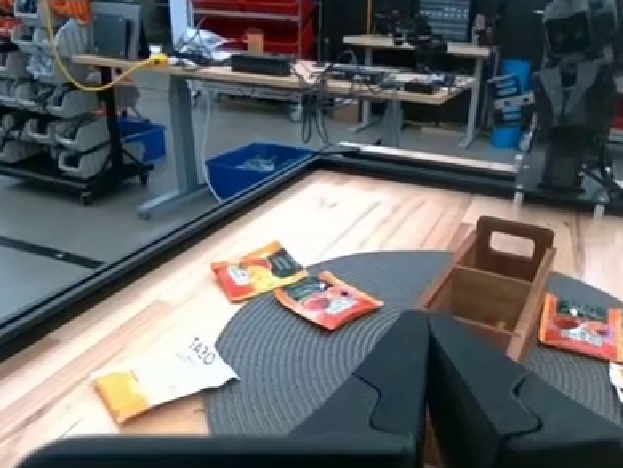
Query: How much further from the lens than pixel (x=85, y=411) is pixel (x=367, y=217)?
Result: 0.3 m.
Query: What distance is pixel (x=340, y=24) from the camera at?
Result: 4.7 m.
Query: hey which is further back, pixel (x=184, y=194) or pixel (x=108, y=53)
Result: Pixel (x=184, y=194).
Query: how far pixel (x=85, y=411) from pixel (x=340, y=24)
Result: 4.8 m.
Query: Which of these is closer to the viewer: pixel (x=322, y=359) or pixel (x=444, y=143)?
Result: Pixel (x=322, y=359).
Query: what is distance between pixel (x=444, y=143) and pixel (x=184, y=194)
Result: 1.9 m.
